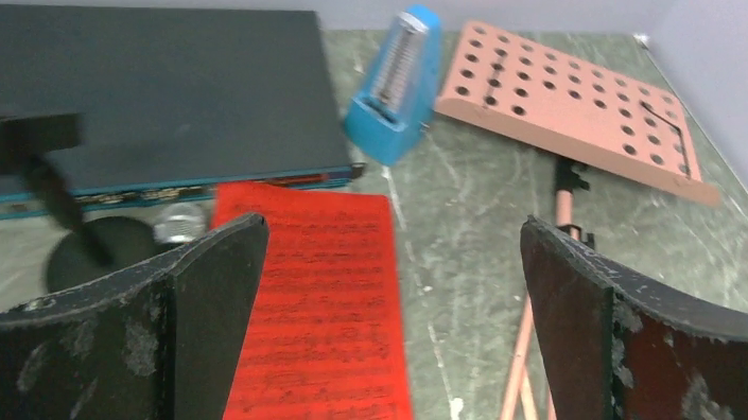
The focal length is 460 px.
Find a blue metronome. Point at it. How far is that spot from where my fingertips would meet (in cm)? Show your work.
Where the fingertips would meet: pixel (392, 222), depth ≈ 14.9 cm
Blue metronome: pixel (388, 112), depth ≈ 58.0 cm
Forward = object depth - fingertip depth = 58.0 - 14.9 = 43.1 cm
Right of the fingertips ≈ -2.2 cm
Down from the fingertips ≈ -8.7 cm
Straight-line distance = √(forward² + right² + down²) = √(43.1² + (-2.2)² + (-8.7)²) = 44.0 cm
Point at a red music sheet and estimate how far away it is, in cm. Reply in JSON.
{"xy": [324, 362], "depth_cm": 46.3}
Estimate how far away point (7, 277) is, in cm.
44.2
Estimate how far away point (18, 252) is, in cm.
45.5
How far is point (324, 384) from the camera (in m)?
0.45
